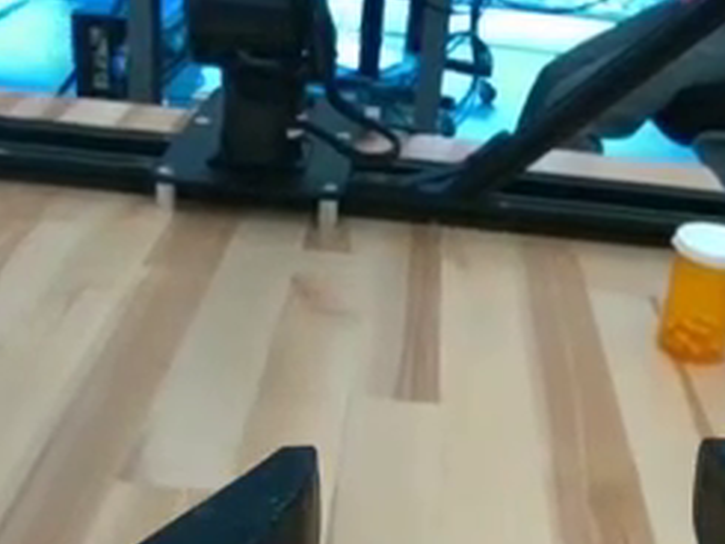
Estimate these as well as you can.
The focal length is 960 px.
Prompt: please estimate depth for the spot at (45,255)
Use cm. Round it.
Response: 57 cm.

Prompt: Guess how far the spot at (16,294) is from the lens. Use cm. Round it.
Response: 53 cm.

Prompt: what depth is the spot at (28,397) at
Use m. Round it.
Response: 0.44 m.

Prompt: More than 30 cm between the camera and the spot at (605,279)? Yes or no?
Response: Yes.

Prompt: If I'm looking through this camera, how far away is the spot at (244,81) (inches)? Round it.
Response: 25 in.

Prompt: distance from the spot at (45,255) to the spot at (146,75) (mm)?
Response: 1538 mm.

